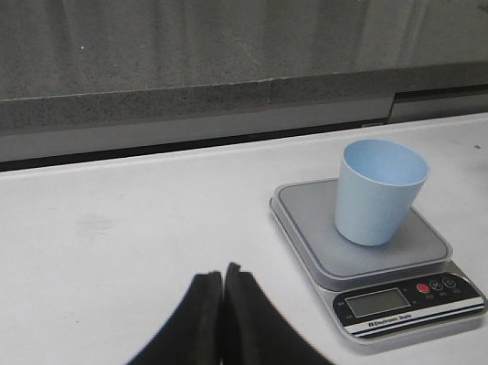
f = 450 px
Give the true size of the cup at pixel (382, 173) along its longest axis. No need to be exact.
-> 4 inches
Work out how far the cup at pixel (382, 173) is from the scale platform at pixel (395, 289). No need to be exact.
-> 4 inches
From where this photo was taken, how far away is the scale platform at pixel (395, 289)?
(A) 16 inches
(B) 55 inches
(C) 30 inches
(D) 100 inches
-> (A)
